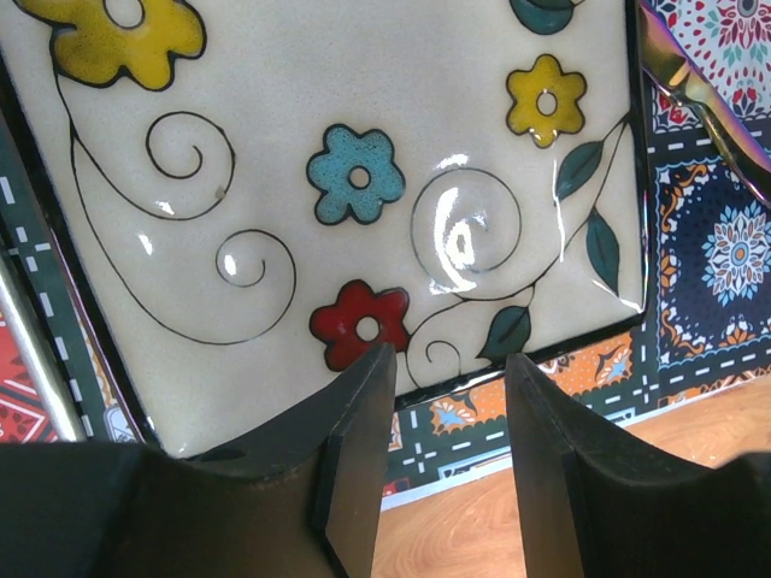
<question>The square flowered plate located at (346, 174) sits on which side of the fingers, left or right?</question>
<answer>left</answer>
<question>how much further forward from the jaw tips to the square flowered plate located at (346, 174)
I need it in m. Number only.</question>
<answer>0.071</answer>
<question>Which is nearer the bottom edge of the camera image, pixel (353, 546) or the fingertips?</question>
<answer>pixel (353, 546)</answer>
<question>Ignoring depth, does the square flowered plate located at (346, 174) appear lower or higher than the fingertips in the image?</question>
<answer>higher</answer>
